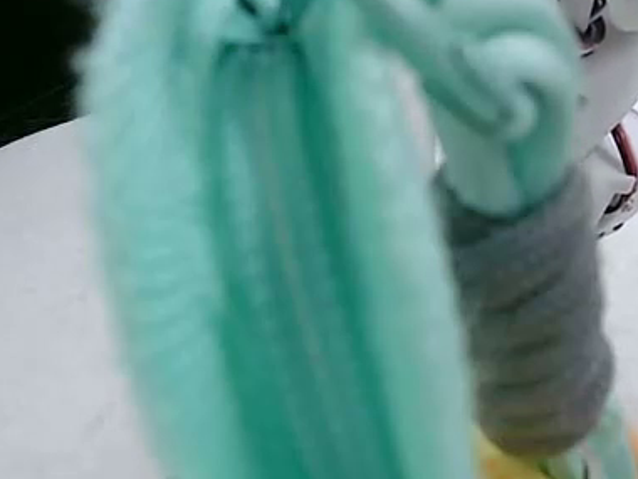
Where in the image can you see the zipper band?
(284, 313)

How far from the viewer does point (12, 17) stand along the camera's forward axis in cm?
64.7

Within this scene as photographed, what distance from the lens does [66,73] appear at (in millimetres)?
712

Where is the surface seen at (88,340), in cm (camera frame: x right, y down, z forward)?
(-10.3, 4.5, 35.3)

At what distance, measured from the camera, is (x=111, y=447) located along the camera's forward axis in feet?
1.004

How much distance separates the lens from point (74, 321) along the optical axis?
1.194ft

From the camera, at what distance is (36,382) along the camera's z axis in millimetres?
340

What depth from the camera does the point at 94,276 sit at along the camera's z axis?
1.267 feet

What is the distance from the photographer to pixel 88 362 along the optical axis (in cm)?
34.3

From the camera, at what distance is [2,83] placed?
691mm

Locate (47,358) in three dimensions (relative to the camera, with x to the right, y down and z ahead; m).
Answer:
(-0.118, 0.052, 0.349)
